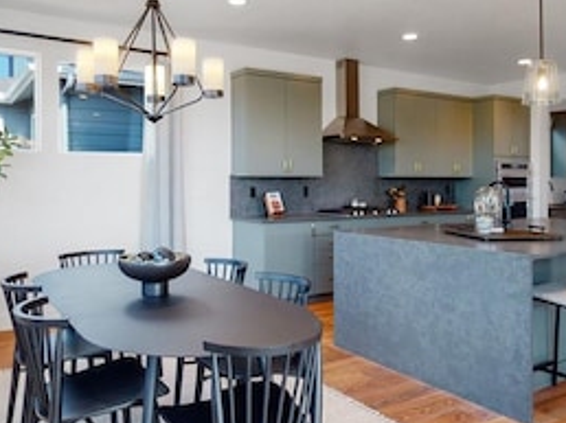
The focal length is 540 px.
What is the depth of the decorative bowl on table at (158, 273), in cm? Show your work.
Edges: (118, 265), (190, 265)
Actual span ≈ 31.6 cm
Span in the image = 190 - 118 = 72 px
Distance = focal length · actual span / span in the image = 540 · 31.6 / 72 = 237.0 cm
